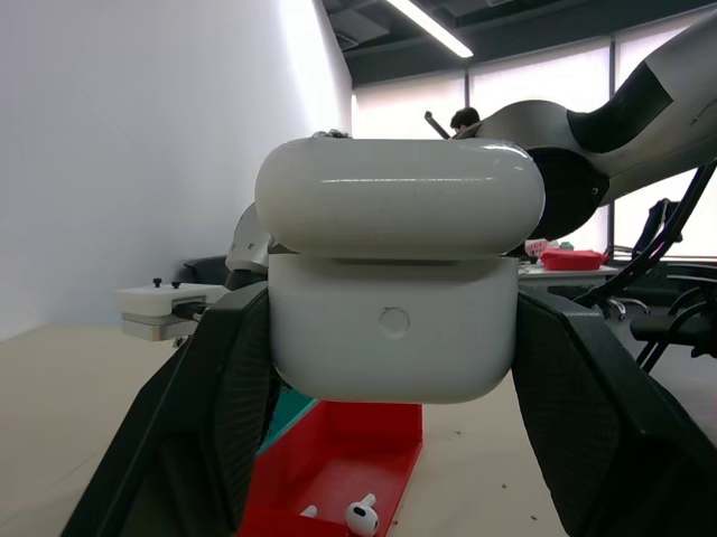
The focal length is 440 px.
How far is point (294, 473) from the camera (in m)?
0.301
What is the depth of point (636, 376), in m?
0.062
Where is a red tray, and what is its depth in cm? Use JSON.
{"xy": [350, 450], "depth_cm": 33.7}
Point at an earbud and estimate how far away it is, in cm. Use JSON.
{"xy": [362, 519], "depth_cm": 23.7}
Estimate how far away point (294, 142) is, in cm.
8.2
